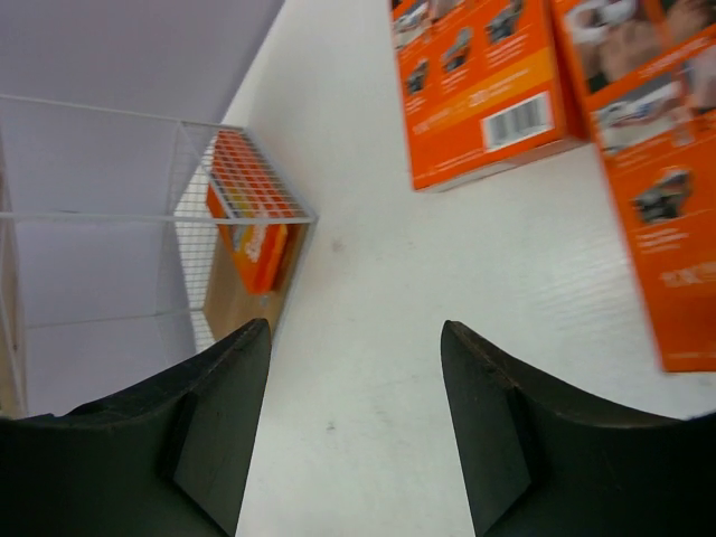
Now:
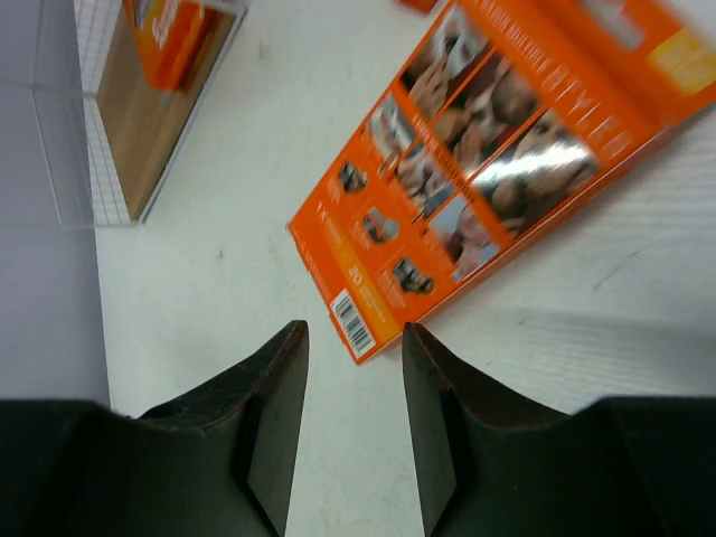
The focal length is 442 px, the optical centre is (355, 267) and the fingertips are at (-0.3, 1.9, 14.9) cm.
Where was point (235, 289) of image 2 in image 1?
[351, 458]
